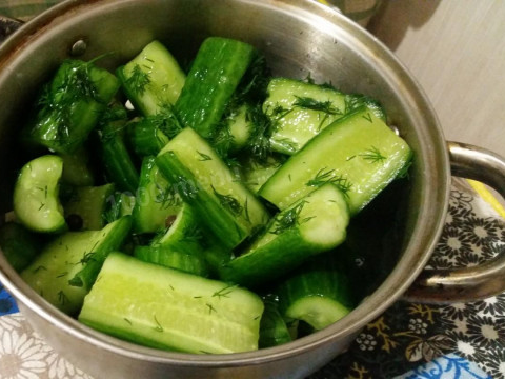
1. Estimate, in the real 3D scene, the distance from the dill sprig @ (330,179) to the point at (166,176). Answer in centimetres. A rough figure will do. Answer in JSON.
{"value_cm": 7}
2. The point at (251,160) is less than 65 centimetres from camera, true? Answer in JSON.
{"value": true}
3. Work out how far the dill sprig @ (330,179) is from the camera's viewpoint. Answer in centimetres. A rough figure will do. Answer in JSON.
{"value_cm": 38}
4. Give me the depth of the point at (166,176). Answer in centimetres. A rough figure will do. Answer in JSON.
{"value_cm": 38}
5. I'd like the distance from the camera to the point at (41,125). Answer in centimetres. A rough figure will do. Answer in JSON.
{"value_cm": 39}
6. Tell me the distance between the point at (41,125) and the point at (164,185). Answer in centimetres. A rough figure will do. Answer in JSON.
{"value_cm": 7}
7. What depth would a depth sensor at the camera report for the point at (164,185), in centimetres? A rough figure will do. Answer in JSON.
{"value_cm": 38}
